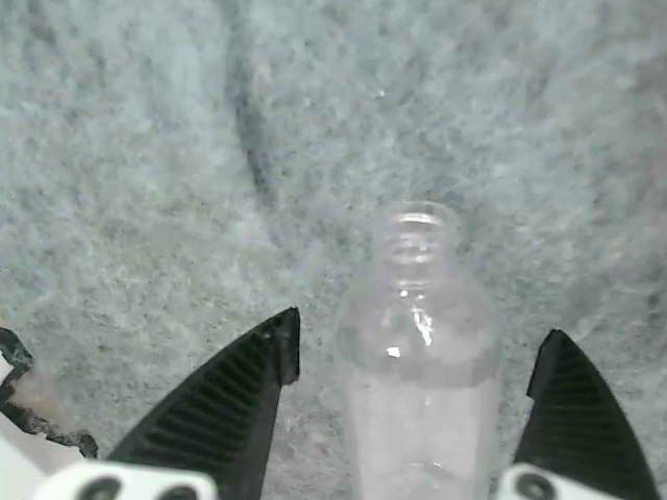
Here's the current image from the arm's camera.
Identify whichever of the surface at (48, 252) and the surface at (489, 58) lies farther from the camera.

surface at (48, 252)

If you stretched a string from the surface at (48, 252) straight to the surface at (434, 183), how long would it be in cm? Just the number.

12.2

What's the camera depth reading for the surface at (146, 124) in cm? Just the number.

12.3

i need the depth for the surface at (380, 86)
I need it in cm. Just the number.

11.0

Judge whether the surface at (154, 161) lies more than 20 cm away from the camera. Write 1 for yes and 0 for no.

0

